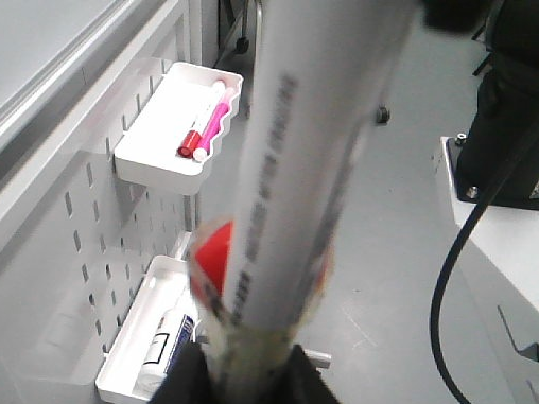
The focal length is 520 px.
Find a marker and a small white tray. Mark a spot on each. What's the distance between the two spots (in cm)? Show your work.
Marker: pixel (189, 143), depth ≈ 52.3 cm
Small white tray: pixel (146, 158), depth ≈ 49.2 cm
Offset across the image ≈ 4.1 cm
Depth offset = 52.3 - 49.2 = 3.1 cm
Straight-line distance = √(offset across the image² + depth offset²) = √(4.1² + 3.1²) = 5.1 cm
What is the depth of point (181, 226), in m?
0.81
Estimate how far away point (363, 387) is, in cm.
109.4
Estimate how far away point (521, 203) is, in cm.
40.2
